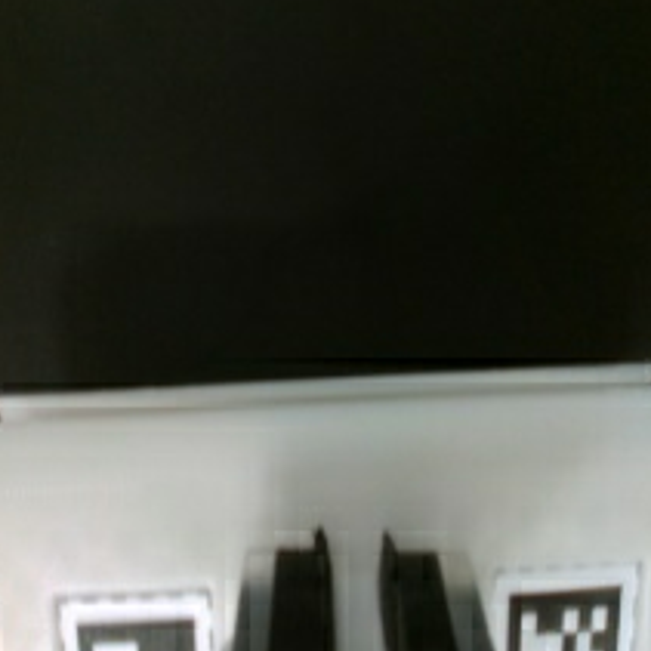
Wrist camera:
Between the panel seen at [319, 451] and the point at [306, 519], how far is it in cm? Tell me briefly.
About 0.9 cm apart.
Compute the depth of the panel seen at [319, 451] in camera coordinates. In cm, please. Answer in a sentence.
The depth is 10.8 cm.
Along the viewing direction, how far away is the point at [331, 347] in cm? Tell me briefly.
9.6 cm.
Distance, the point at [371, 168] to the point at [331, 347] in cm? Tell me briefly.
Roughly 2.1 cm in a straight line.
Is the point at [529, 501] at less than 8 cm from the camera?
nope
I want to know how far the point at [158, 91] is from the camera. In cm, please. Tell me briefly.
Estimated at 8.9 cm.
